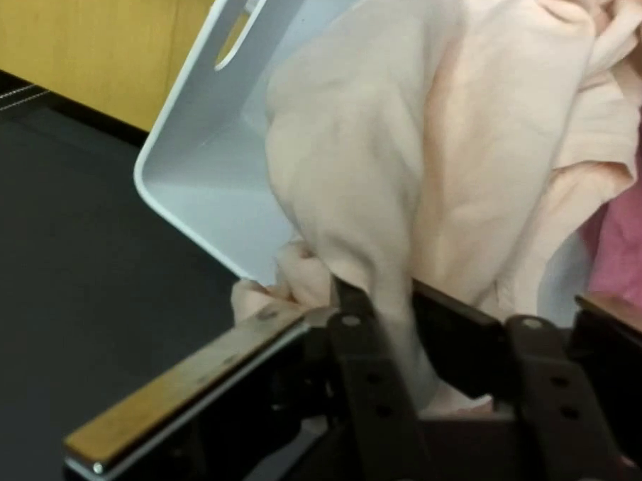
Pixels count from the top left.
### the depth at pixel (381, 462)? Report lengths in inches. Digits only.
3.0

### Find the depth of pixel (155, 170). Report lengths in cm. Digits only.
37.1

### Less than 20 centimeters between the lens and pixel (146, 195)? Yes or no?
No.

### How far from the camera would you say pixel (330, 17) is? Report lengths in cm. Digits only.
43.5

